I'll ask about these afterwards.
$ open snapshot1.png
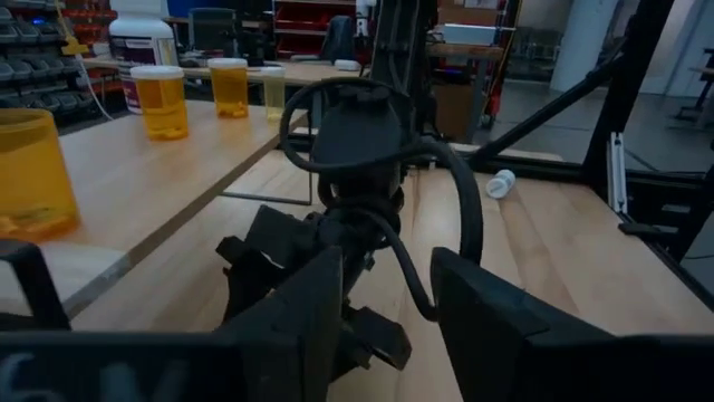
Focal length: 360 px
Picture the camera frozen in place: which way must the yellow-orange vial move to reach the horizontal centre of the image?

right

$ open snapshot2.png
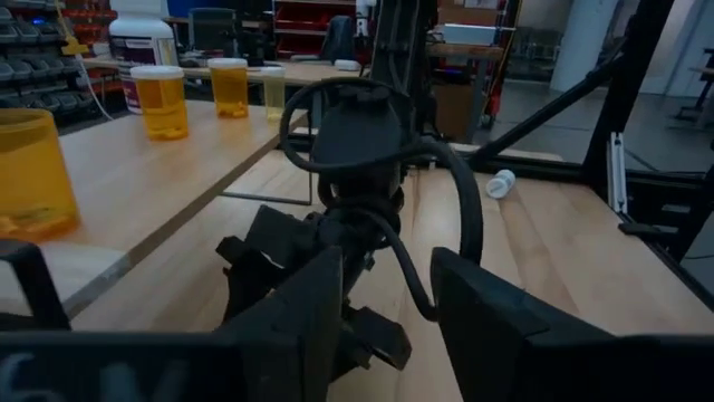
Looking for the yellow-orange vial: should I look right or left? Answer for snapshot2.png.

left

